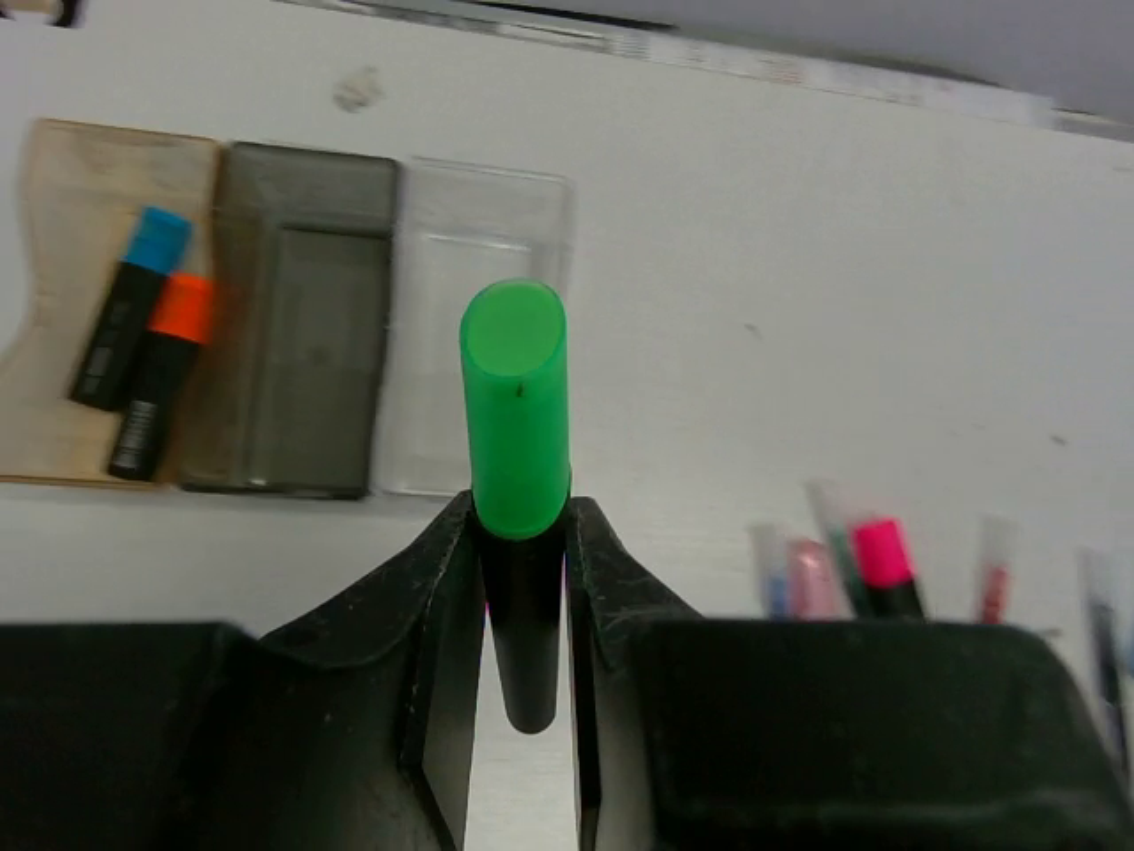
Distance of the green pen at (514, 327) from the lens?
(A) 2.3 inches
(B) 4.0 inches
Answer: B
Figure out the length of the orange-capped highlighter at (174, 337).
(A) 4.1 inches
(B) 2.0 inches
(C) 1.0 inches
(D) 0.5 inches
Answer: A
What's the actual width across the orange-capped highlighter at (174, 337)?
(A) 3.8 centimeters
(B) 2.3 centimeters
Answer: B
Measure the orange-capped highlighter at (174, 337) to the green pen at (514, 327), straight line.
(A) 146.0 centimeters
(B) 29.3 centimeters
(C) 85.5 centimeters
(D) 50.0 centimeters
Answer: B
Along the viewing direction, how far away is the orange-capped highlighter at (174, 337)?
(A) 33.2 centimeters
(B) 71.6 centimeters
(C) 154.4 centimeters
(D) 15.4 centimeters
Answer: A
